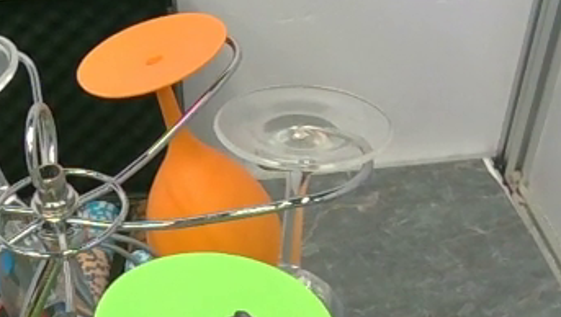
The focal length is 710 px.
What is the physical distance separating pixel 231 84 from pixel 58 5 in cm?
20.5

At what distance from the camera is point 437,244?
2.351 ft

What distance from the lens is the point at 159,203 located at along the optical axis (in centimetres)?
37.9

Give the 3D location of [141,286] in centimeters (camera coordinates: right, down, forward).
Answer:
(-4.5, 4.1, 22.3)

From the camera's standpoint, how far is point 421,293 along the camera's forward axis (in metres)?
0.67

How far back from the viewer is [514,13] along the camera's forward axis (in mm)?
760

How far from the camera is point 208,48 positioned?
1.101 feet

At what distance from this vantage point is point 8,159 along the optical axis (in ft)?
2.28

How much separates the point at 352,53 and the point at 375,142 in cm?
49.1

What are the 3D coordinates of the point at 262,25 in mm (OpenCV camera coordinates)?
(-22, -130, 730)

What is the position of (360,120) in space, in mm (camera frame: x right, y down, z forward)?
(30, -14, 295)

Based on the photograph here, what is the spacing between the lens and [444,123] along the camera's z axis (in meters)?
0.82

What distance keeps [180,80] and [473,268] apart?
44.2 cm

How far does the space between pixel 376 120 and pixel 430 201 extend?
490 millimetres

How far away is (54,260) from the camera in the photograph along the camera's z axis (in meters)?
0.28

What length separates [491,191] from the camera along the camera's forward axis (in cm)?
77.9
